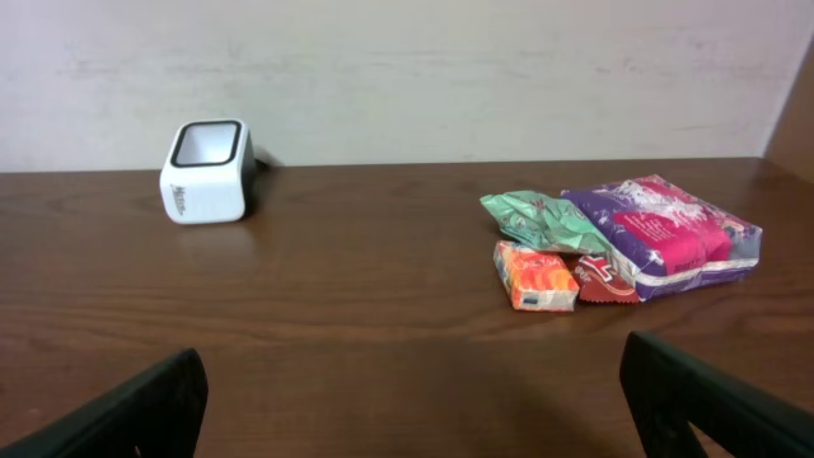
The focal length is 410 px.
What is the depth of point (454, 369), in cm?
29.7
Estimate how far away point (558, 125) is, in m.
0.588
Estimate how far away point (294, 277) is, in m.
0.389
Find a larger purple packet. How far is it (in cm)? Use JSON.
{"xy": [684, 247], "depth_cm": 33.2}
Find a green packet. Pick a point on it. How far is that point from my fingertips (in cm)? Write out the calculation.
Where the fingertips would meet: pixel (402, 378), depth ~ 9.5 cm
Green packet: pixel (524, 214), depth ~ 39.1 cm
Forward = object depth - fingertip depth = 39.1 - 9.5 = 29.6 cm
Right of the fingertips ~ 11.5 cm
Down from the fingertips ~ -4.7 cm
Distance = sqrt(forward**2 + right**2 + down**2) = sqrt(29.6**2 + 11.5**2 + (-4.7)**2) = 32.1 cm
